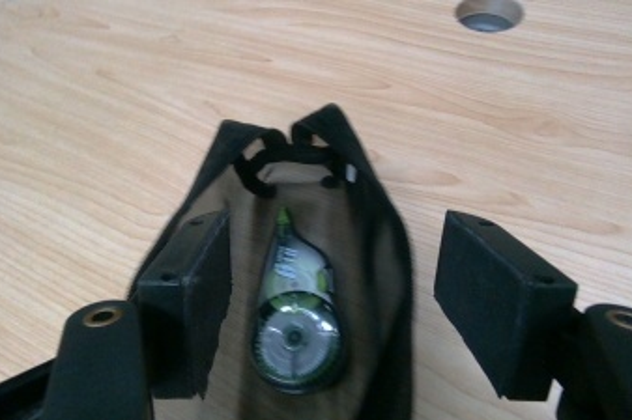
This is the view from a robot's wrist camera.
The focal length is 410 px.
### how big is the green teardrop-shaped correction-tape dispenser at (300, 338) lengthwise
0.075 m.

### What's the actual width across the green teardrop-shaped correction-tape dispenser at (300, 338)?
I'd estimate 0.037 m.

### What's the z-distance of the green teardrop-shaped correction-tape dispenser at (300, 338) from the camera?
0.193 m from the camera.

